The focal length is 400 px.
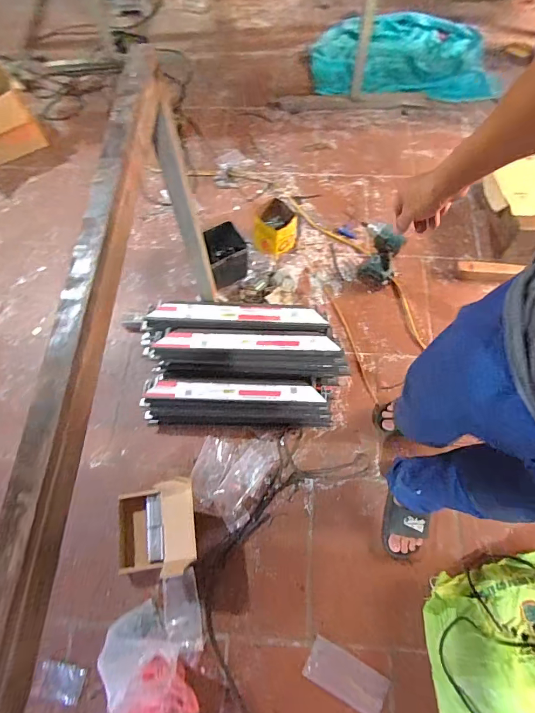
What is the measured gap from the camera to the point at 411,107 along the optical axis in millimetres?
1786

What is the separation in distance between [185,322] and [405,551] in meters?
0.870

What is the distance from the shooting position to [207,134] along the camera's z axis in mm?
1742

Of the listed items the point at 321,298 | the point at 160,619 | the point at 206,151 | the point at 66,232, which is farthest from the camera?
the point at 206,151

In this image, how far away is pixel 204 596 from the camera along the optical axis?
1063 millimetres

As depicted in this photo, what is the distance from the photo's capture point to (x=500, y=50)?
6.370 ft

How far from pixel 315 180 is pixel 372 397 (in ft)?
3.058

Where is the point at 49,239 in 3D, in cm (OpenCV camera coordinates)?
(-84.1, -45.3, 155.7)

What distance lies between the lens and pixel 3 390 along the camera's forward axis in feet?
4.378

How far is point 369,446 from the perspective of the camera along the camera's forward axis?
47.59 inches

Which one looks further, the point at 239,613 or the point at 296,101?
the point at 296,101

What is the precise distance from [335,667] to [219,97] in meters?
2.132

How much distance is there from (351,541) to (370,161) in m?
1.452

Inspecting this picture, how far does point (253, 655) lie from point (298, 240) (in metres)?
1.292

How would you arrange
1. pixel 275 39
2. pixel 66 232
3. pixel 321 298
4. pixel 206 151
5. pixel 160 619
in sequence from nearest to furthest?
pixel 160 619
pixel 321 298
pixel 66 232
pixel 206 151
pixel 275 39

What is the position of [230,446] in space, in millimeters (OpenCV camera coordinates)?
(-111, 271, 1215)

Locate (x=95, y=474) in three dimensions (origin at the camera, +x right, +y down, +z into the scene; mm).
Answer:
(-519, 356, 1218)

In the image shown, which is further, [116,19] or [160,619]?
[116,19]

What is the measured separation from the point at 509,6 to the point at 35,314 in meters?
2.638

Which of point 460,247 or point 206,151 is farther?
point 206,151

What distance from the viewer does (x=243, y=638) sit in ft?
3.401

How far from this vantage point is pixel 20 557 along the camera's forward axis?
343 millimetres

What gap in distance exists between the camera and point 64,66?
73.61 inches
